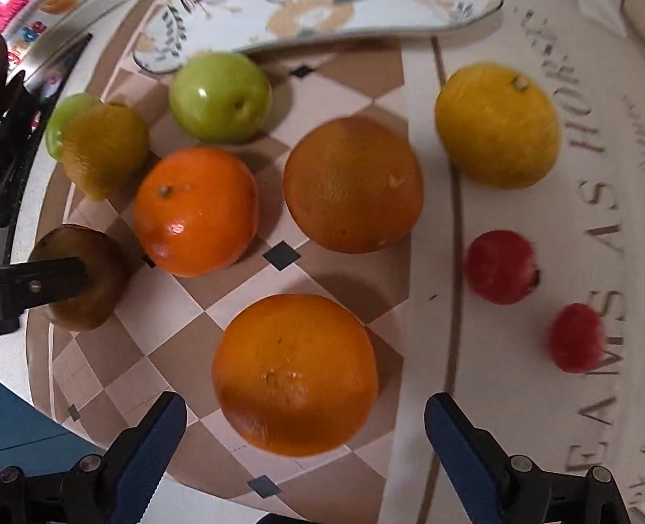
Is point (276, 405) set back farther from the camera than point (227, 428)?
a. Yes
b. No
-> b.
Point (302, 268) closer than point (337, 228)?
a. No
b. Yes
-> a.
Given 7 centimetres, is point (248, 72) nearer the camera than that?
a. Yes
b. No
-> b.
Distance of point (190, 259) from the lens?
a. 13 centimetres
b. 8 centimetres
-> a.
